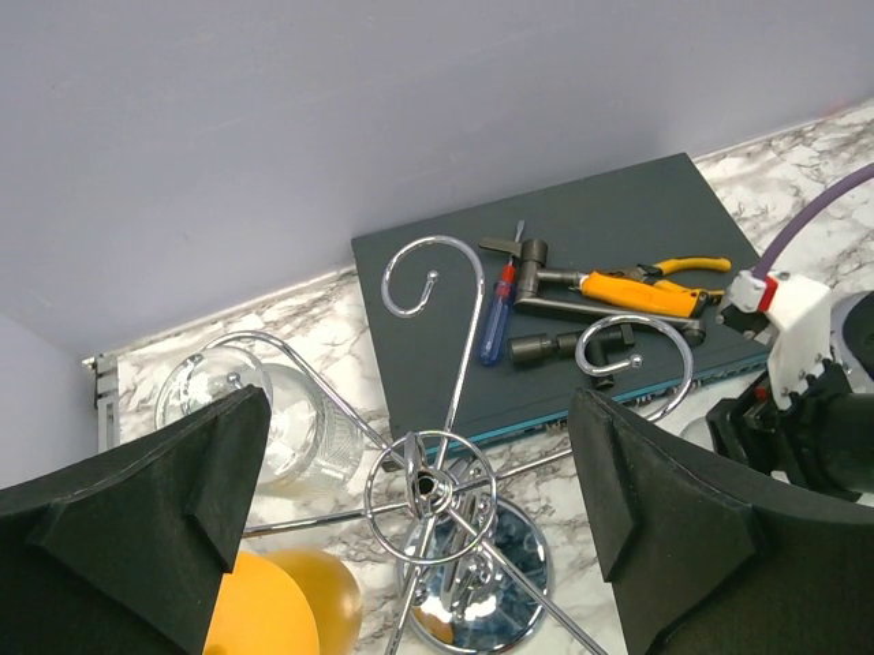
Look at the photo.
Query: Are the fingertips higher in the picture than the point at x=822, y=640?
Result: Yes
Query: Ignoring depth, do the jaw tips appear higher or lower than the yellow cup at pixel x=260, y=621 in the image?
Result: Higher
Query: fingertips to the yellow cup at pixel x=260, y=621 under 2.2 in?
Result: No
